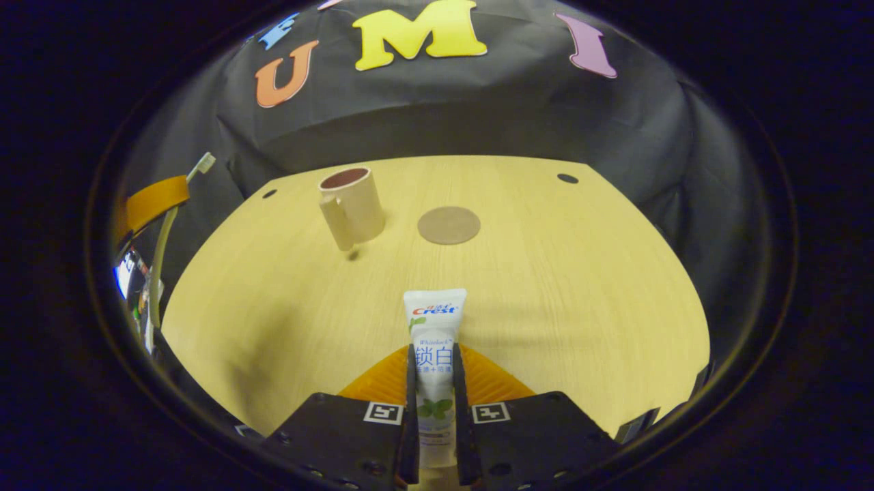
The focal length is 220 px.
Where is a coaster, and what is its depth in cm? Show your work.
Pixel: (450, 222)
Edges: (418, 225), (479, 225)
Span in pixels = 479 - 418 = 61 px
True span ≈ 9.2 cm
Distance = focal length × true span / span in pixels = 220 × 9.2 / 61 = 33.2 cm
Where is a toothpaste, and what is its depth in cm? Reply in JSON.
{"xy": [435, 307], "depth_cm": 16.1}
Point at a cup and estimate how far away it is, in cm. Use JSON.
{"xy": [350, 205], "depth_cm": 26.4}
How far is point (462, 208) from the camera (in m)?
0.35
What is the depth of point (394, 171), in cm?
49.3
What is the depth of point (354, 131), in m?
0.49
